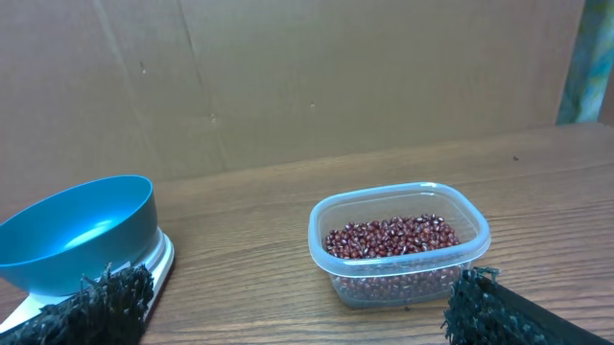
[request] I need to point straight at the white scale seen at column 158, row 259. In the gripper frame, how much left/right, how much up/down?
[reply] left by 6.9 inches / down by 7.0 inches
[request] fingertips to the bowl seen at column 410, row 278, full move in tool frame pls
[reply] right by 3.5 inches / down by 4.8 inches / forward by 5.1 inches
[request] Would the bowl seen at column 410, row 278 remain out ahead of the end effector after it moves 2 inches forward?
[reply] yes
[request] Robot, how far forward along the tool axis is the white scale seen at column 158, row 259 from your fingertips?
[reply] approximately 8.7 inches
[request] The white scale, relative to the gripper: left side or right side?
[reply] left
